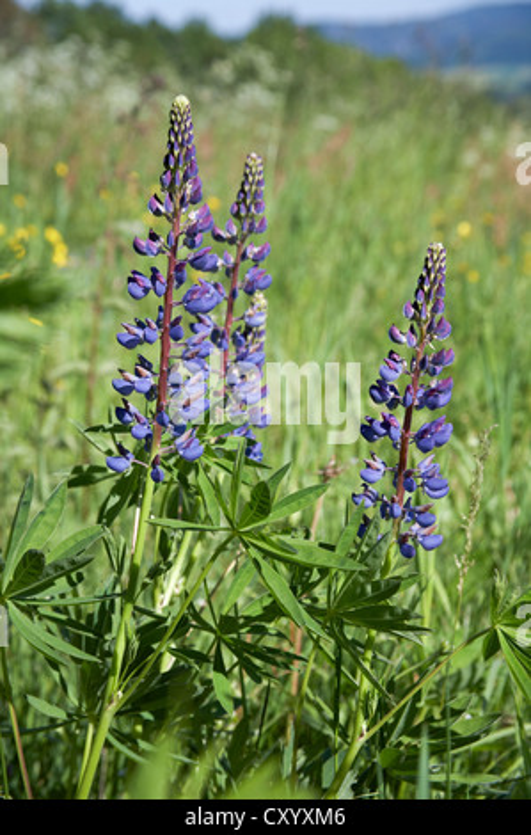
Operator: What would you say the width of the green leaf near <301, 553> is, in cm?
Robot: The green leaf near <301, 553> is roughly 1.8 centimeters across.
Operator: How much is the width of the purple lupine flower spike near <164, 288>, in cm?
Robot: The purple lupine flower spike near <164, 288> is approximately 7.3 centimeters in width.
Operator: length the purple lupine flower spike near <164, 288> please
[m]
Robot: The object referred to as the purple lupine flower spike near <164, 288> is roughly 0.306 meters long.
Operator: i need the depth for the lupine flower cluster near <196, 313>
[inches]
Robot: Measured from the camera, the lupine flower cluster near <196, 313> is 42.4 inches away.
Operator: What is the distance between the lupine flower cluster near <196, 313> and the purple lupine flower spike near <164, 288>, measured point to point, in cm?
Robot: distance from the lupine flower cluster near <196, 313> to the purple lupine flower spike near <164, 288> is roughly 5.0 centimeters
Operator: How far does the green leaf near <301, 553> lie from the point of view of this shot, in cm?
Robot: The camera is separated from the green leaf near <301, 553> by 96.0 centimeters.
